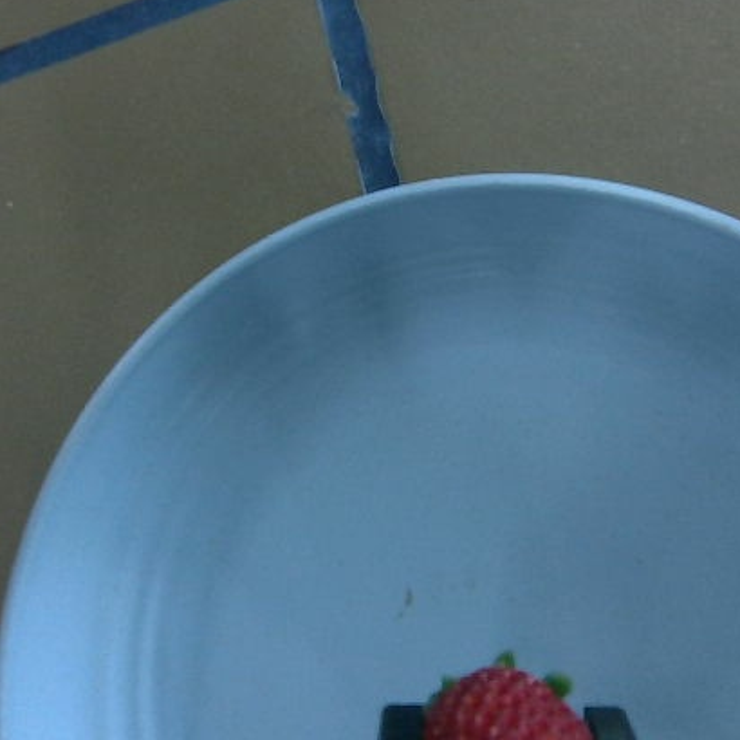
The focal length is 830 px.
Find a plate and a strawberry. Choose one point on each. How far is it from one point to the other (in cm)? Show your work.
Plate: at (569, 423), depth ~ 17.4 cm
Strawberry: at (500, 703), depth ~ 14.0 cm
Difference across the image ~ 4.5 cm
Depth difference = 17.4 - 14.0 = 3.4 cm
Distance = sqrt(difference across the image**2 + depth difference**2) = sqrt(4.5**2 + 3.4**2) = 5.6 cm
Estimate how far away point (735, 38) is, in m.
0.185
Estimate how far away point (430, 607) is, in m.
0.174
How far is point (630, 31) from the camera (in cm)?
19.1
